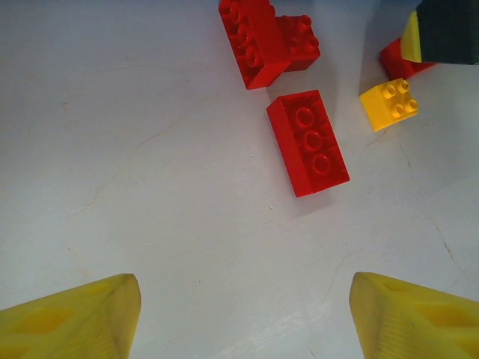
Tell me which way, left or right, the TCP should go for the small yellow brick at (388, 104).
To reach the small yellow brick at (388, 104), the hand has to go right.
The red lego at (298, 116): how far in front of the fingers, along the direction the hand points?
The approach-axis offset between the TCP and the red lego at (298, 116) is 12 centimeters.
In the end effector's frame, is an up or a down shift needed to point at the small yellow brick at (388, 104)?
In the gripper's frame, the vertical direction toward the small yellow brick at (388, 104) is up.
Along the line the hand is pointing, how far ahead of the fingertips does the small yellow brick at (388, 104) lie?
Measured along the approach axis, the fingertips are short of the small yellow brick at (388, 104) by 15 centimeters.
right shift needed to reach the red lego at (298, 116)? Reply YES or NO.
YES
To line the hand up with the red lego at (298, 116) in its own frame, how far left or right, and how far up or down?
Aligning the claw with the red lego at (298, 116) in the gripper's frame takes 3 centimeters to the right and 3 centimeters up.
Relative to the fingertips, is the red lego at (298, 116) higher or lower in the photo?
In the photo, the red lego at (298, 116) appears higher than the fingertips.
